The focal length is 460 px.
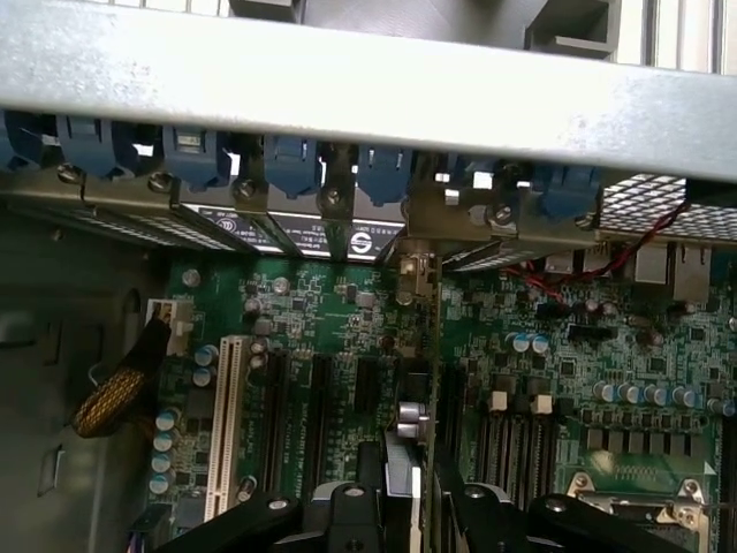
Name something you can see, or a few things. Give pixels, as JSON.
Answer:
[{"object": "gpu", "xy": [434, 381]}]

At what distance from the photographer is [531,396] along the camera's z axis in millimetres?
206

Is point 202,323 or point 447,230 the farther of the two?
point 202,323

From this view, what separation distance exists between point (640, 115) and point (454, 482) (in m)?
0.082

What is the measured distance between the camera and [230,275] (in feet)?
0.701

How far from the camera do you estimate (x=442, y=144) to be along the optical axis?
0.220 ft

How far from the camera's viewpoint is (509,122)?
67 mm

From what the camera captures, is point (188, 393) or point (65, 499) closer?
point (65, 499)

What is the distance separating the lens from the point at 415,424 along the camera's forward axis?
0.440 feet

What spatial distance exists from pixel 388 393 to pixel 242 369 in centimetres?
6.8

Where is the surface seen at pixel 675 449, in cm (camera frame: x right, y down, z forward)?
(14.7, 8.1, 21.5)

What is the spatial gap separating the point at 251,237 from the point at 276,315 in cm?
5.9

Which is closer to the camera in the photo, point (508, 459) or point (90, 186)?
point (90, 186)

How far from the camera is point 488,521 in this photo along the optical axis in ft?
0.281

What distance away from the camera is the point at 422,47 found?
0.066 meters

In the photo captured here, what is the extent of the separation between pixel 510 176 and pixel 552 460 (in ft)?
0.530

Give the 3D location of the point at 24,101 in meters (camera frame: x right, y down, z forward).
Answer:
(-0.048, -0.025, 0.063)

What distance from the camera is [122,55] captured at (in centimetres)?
6.4
